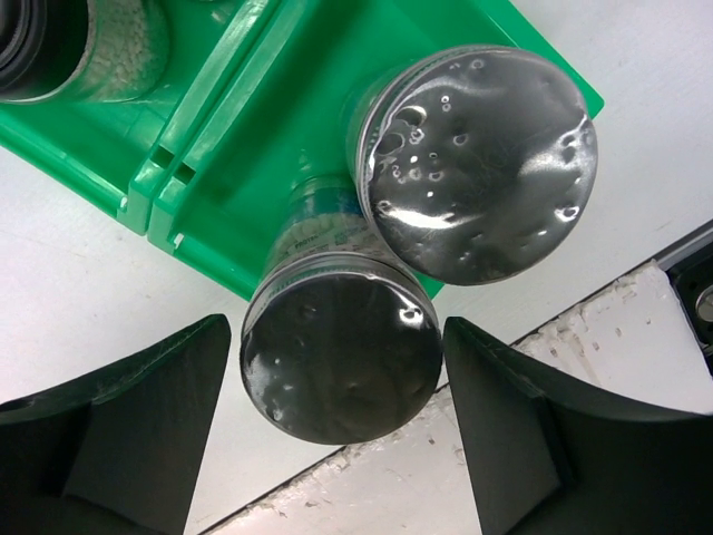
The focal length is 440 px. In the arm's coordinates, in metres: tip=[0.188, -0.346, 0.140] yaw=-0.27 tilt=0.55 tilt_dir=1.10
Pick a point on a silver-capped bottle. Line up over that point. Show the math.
Silver-capped bottle: at (341, 362)
Spot straight below the gripper: (336, 324)
Gap right in the image ≈ -0.002 m
Gap up in the image ≈ 0.006 m, ignoring height (the point only appears below the landing spot because of the viewpoint)
Image right, in the arm's axes = (cos(yaw), sin(yaw)) = (cos(-0.27), sin(-0.27)) = (0.964, -0.267)
Image up, in the arm's axes = (-sin(yaw), cos(yaw)) = (0.267, 0.964)
Move = gap right × image right + gap up × image up = -0.002 × (0.964, -0.267) + 0.006 × (0.267, 0.964) = (0.000, 0.006) m
Goal = tip + move = (0.188, -0.346) + (0.000, 0.006) = (0.188, -0.340) m
Length of the move = √(0.000² + 0.006²) = 0.006 m
Lined up before moving (within 0.02 m)? 0.006 < 0.02, so yes
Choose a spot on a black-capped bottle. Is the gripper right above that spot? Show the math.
Black-capped bottle: at (106, 50)
Spot straight below the gripper: (336, 324)
Gap right in the image ≈ -0.079 m
Gap up in the image ≈ 0.089 m
Image right, in the arm's axes = (cos(yaw), sin(yaw)) = (cos(-0.27), sin(-0.27)) = (0.964, -0.267)
Image up, in the arm's axes = (-sin(yaw), cos(yaw)) = (0.267, 0.964)
Move = gap right × image right + gap up × image up = -0.079 × (0.964, -0.267) + 0.089 × (0.267, 0.964) = (-0.052, 0.107) m
Goal = tip + move = (0.188, -0.346) + (-0.052, 0.107) = (0.136, -0.239) m
Length of the move = √((-0.052)² + 0.107²) = 0.119 m
Lined up (within 0.02 m)? 0.119 ≥ 0.02, so no
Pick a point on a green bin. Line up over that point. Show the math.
Green bin: at (223, 146)
Spot straight below the gripper: (336, 324)
Gap right in the image ≈ -0.040 m
Gap up in the image ≈ 0.056 m
Image right, in the arm's axes = (cos(yaw), sin(yaw)) = (cos(-0.27), sin(-0.27)) = (0.964, -0.267)
Image up, in the arm's axes = (-sin(yaw), cos(yaw)) = (0.267, 0.964)
Move = gap right × image right + gap up × image up = -0.040 × (0.964, -0.267) + 0.056 × (0.267, 0.964) = (-0.024, 0.065) m
Goal = tip + move = (0.188, -0.346) + (-0.024, 0.065) = (0.164, -0.281) m
Length of the move = √((-0.024)² + 0.065²) = 0.069 m
Lined up before moving (within 0.02 m)? 0.069 ≥ 0.02, so no
